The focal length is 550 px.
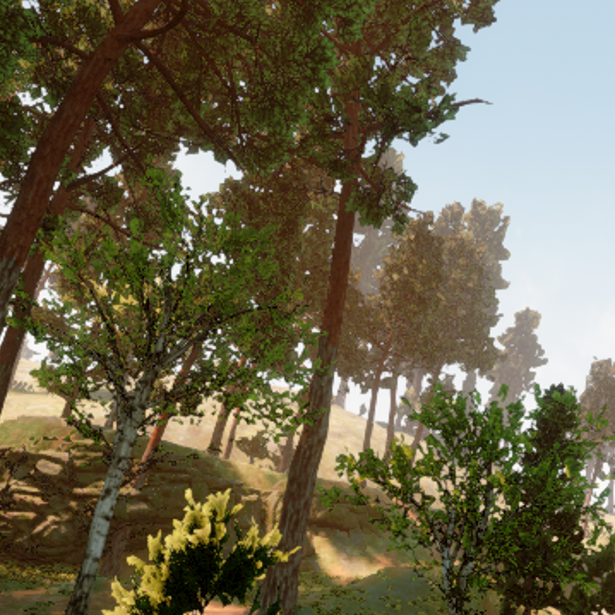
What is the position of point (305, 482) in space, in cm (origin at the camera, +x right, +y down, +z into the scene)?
(1, 885, 2675)

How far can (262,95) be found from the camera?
22201mm

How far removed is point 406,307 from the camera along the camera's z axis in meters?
58.3

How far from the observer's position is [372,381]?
57737 mm

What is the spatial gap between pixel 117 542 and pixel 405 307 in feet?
122

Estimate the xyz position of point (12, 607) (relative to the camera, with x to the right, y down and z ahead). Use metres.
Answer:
(-10.79, 11.21, 20.44)

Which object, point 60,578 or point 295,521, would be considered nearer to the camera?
point 295,521

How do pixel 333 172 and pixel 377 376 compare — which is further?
pixel 377 376

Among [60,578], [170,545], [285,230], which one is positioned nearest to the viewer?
[170,545]

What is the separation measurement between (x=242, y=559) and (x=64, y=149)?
17473 millimetres

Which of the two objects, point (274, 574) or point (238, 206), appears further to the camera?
point (238, 206)

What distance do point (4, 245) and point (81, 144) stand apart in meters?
13.4

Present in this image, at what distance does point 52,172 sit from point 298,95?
30.8 ft

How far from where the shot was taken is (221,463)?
4143 cm

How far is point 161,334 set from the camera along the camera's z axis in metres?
22.6

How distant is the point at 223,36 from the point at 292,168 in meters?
14.7

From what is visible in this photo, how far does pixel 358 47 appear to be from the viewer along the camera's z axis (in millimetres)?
33449

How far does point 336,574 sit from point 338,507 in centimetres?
548

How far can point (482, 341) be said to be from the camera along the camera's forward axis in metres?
67.8

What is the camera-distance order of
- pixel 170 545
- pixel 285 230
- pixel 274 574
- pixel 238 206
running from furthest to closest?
pixel 285 230
pixel 238 206
pixel 274 574
pixel 170 545

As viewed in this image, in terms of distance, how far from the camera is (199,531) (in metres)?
4.85

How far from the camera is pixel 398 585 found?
29.1 metres

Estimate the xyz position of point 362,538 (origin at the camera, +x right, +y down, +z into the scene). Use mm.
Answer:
(4195, 17404, 38891)
